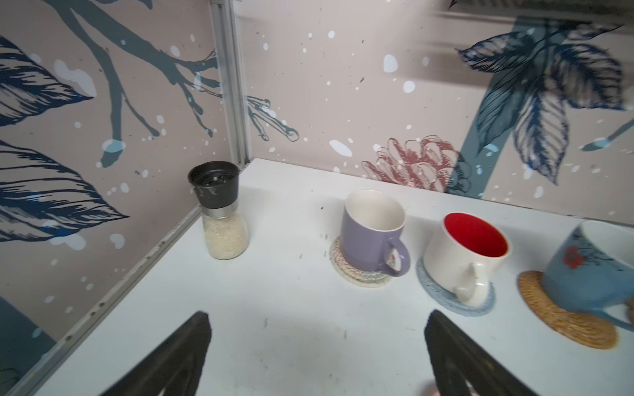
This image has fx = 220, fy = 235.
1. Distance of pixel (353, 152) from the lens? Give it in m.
0.576 meters
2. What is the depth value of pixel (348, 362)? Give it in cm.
24.9 centimeters
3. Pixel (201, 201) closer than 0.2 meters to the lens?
no
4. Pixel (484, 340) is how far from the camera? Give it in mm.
279 millimeters
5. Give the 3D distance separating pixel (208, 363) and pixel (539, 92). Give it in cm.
69.4 centimeters
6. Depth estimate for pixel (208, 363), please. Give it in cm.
23.9 centimeters
